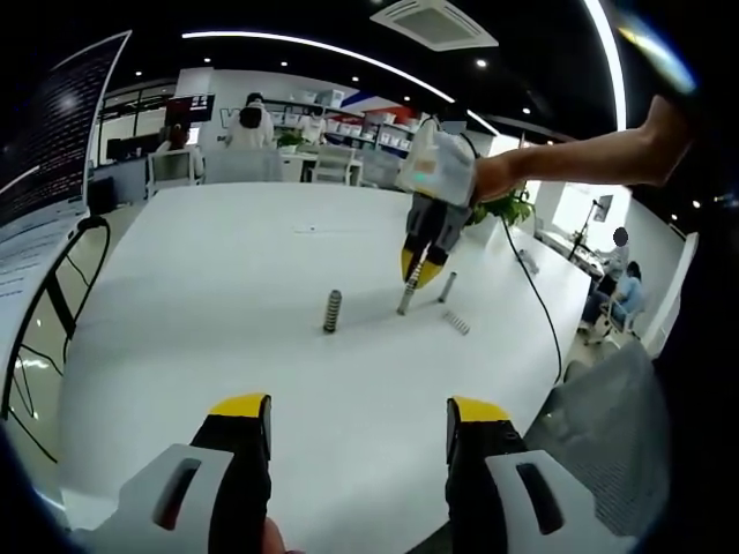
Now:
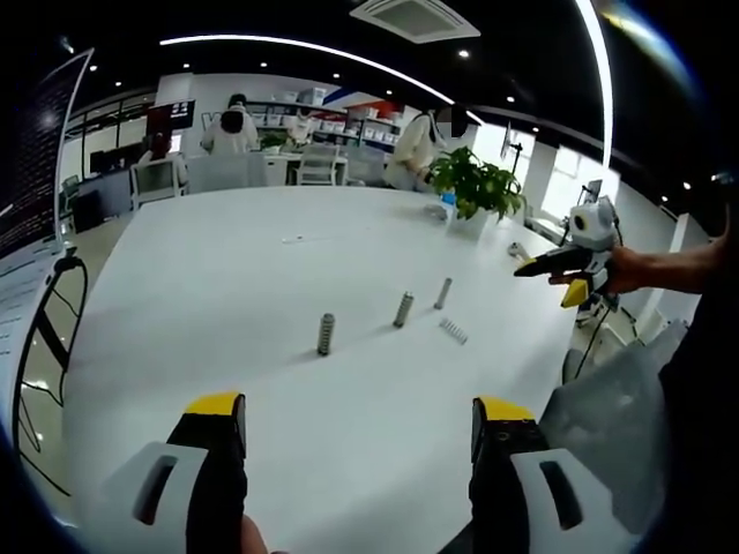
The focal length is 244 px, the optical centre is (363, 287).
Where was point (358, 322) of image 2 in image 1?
[364, 307]
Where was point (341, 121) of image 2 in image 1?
[358, 125]
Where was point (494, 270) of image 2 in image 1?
[500, 273]
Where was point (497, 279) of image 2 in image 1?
[502, 281]
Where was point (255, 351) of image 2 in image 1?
[263, 325]
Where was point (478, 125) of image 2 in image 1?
[493, 135]
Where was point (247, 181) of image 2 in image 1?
[263, 176]
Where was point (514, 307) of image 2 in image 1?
[517, 308]
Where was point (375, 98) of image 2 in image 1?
[393, 104]
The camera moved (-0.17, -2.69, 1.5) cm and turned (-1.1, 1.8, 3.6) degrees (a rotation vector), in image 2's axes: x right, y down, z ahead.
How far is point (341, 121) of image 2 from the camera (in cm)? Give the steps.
Same point in image 1: (358, 125)
Lens distortion: too large to triangulate
Depth ~ 468.9 cm
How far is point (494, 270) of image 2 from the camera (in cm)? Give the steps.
Same point in image 1: (500, 273)
Lens distortion: too large to triangulate
Depth ~ 63.8 cm
